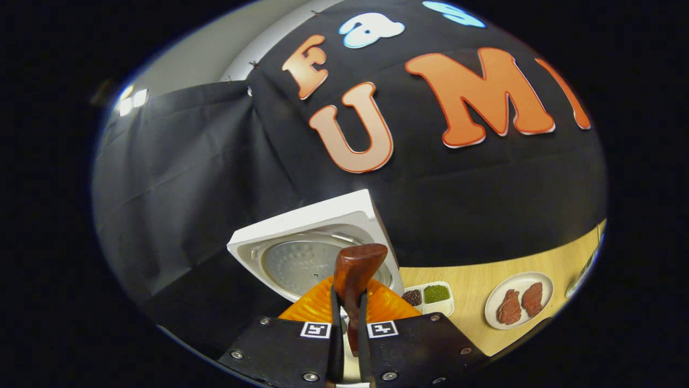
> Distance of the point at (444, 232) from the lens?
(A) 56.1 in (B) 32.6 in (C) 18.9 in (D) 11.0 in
(C)
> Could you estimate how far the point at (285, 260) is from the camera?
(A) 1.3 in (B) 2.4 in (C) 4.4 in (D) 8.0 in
(D)
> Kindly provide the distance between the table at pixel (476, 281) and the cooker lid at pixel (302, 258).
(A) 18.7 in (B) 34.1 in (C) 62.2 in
(A)
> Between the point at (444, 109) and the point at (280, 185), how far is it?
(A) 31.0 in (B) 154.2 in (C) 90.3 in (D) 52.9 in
(A)
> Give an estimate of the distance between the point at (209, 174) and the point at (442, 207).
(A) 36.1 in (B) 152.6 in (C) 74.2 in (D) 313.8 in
(A)
